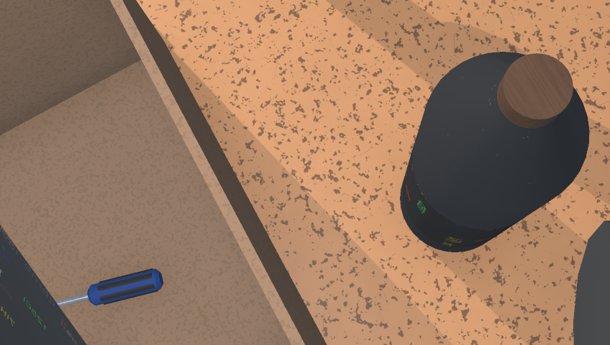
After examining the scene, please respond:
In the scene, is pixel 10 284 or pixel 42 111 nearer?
pixel 10 284

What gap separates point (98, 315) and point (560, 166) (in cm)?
40.8

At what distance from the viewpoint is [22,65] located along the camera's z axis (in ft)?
1.944

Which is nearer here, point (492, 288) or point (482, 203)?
point (482, 203)

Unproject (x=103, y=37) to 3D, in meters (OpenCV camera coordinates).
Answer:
(-0.158, -0.107, 0.616)

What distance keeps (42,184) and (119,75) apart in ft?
0.375

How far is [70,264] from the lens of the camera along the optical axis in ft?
2.146

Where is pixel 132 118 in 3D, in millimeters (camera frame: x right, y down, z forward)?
(-148, -47, 675)

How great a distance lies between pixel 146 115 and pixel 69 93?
69 millimetres

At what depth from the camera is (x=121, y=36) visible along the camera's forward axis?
629 millimetres

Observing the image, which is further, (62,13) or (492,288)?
(492,288)

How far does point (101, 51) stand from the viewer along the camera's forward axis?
25.00 inches

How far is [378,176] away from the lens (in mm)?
654

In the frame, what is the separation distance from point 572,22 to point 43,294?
48.2cm

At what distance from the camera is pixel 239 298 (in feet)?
2.098

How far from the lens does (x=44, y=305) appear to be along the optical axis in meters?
0.561

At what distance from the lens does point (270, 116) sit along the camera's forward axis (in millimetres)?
670
